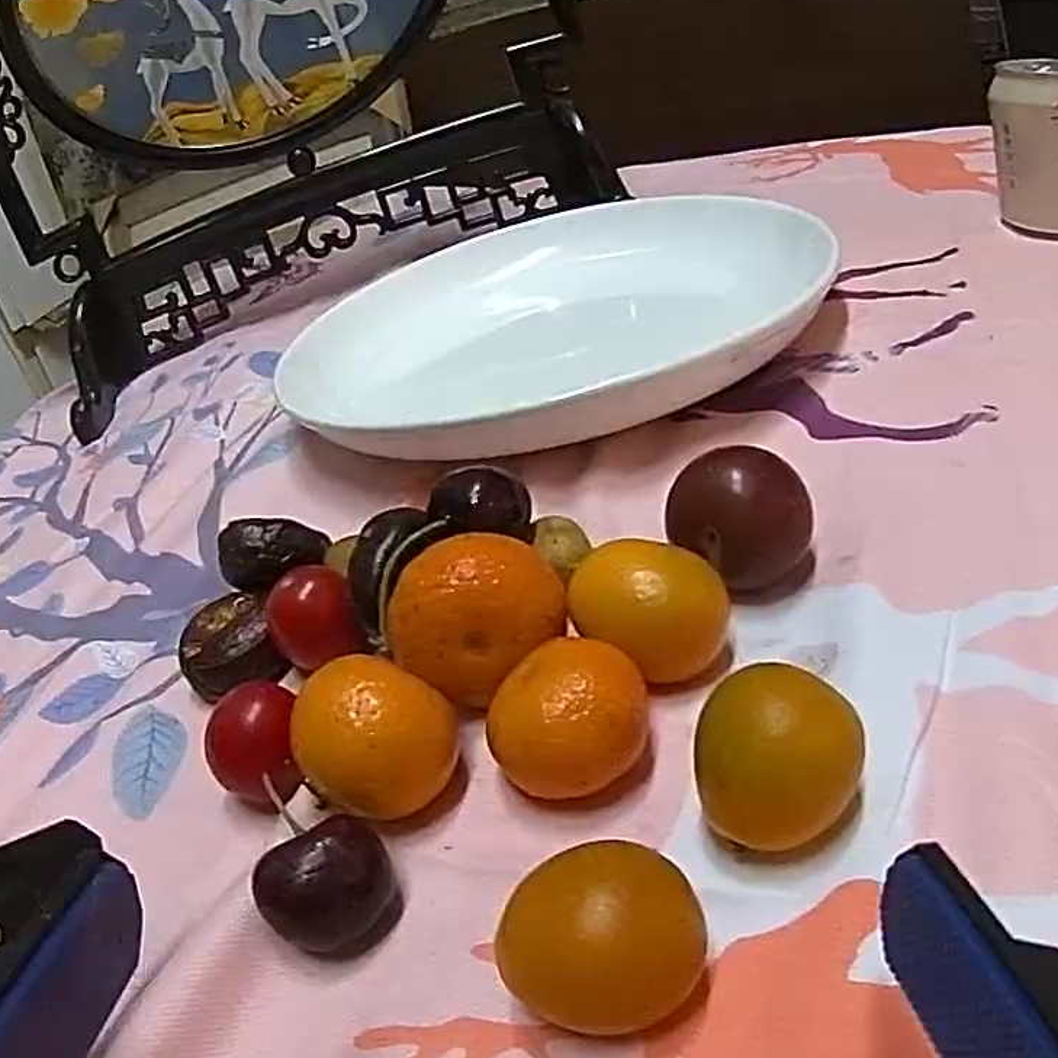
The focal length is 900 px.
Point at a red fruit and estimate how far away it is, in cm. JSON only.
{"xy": [250, 732], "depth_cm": 21.8}
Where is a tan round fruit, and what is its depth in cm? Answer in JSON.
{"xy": [782, 745], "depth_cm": 16.3}
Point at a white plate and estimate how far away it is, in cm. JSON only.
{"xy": [565, 325], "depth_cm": 42.0}
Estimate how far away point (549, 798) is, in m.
0.20
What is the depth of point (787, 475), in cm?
22.9
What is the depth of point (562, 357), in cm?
38.6
